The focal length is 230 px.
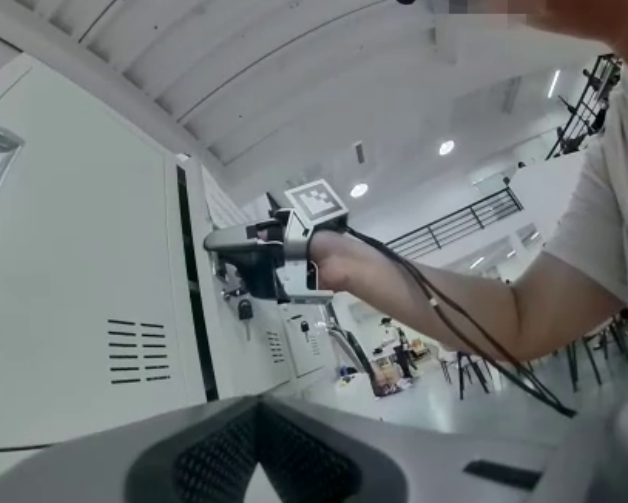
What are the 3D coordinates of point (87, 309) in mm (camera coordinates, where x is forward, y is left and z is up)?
(130, 184, -44)

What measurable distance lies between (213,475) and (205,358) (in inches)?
8.79

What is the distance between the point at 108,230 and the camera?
0.185m

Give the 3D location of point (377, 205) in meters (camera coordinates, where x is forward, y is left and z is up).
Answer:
(6.889, -1.834, 1.312)

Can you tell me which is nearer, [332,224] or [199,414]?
[199,414]

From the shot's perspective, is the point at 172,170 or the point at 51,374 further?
the point at 172,170

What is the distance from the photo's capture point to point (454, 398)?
3.263 meters

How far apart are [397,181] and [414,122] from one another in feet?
5.744

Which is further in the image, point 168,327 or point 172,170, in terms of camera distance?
point 172,170

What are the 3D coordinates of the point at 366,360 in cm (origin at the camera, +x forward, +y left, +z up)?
(262.2, -66.2, -125.7)

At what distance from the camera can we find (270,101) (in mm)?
1377

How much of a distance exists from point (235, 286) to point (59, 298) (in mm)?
233

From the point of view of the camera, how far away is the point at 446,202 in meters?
6.661

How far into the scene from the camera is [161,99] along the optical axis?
1.050 metres

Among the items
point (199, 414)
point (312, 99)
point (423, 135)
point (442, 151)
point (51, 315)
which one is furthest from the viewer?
point (442, 151)

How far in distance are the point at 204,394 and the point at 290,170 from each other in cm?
157.8

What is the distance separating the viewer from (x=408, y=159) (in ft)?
18.468

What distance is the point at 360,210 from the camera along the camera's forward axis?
698.3 centimetres

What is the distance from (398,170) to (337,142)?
16.223 ft

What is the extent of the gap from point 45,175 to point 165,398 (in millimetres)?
255

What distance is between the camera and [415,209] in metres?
6.672

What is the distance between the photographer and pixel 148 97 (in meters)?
0.989

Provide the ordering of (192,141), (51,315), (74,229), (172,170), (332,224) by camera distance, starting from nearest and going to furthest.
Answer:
(51,315) → (74,229) → (332,224) → (172,170) → (192,141)
